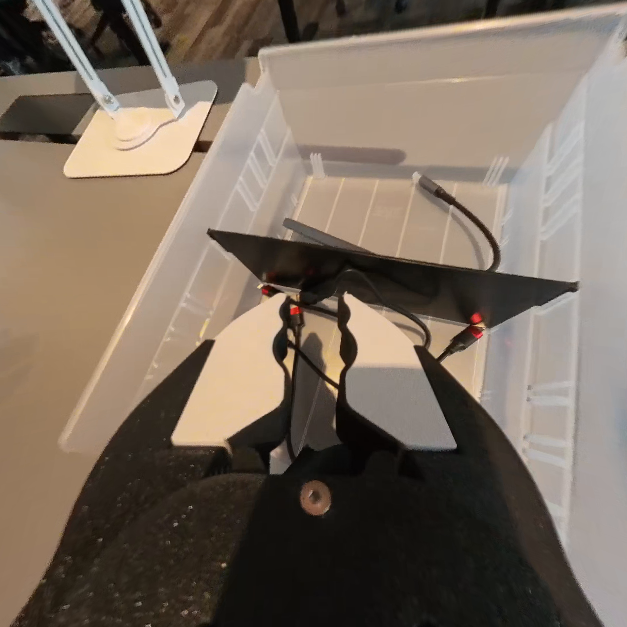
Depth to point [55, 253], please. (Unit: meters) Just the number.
0.339
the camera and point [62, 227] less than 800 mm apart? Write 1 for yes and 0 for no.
1
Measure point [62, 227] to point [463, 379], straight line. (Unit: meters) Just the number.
0.500
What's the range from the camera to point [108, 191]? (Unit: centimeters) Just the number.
35.6
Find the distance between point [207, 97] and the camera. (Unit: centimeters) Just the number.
36.6
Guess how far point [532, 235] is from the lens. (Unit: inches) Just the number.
6.4
